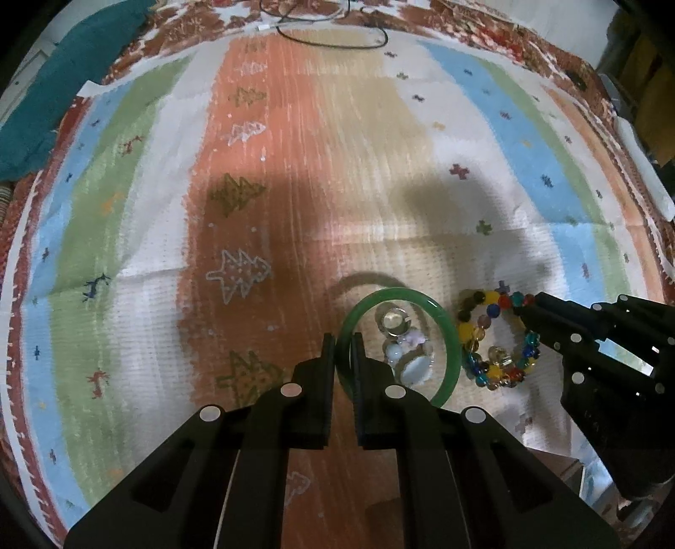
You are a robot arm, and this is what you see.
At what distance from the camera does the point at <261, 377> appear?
141 mm
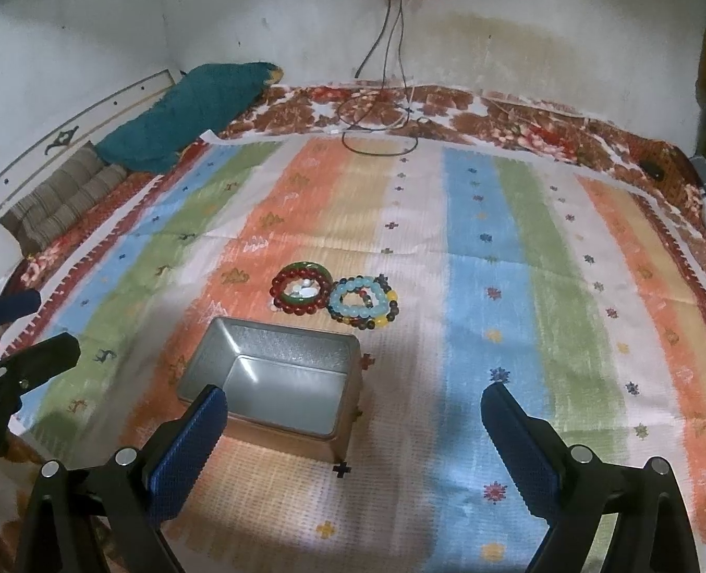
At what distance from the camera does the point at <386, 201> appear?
515 mm
